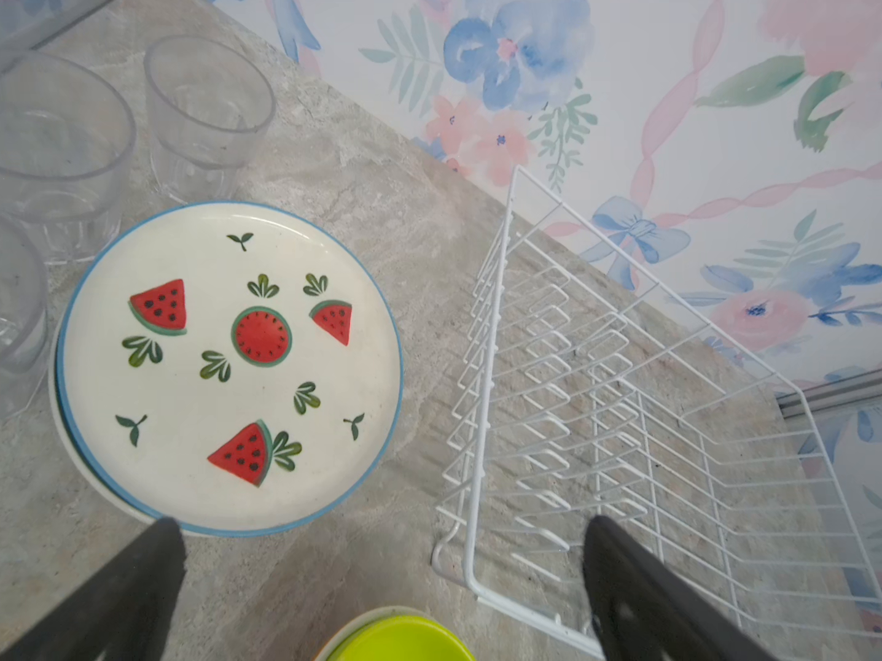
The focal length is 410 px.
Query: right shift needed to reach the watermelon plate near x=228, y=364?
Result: No
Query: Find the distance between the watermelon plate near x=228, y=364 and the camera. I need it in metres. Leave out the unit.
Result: 0.261
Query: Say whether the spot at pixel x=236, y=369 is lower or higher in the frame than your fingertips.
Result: Higher
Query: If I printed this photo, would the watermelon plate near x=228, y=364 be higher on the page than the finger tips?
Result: Yes
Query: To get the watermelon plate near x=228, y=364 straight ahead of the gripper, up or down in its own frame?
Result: down
